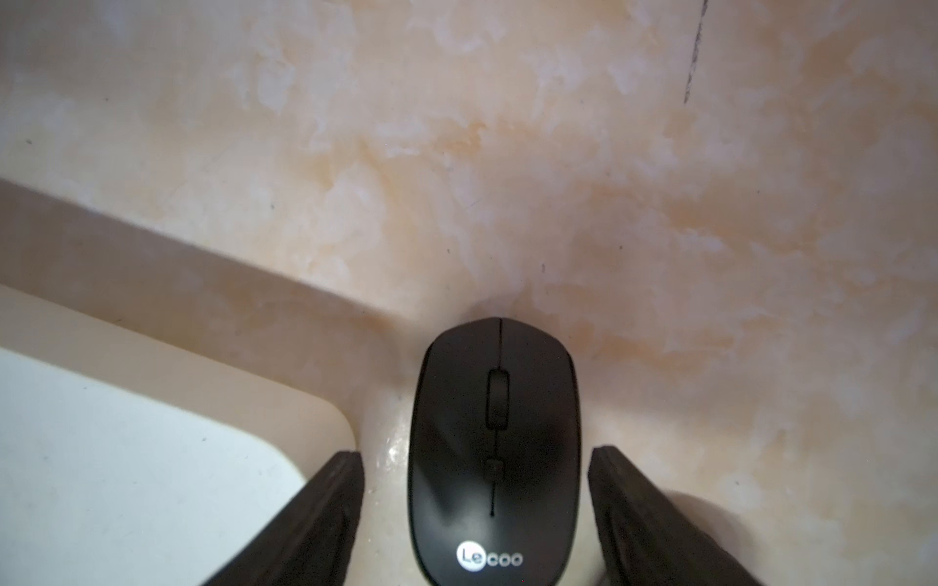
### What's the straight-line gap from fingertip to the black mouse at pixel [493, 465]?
0.007 meters

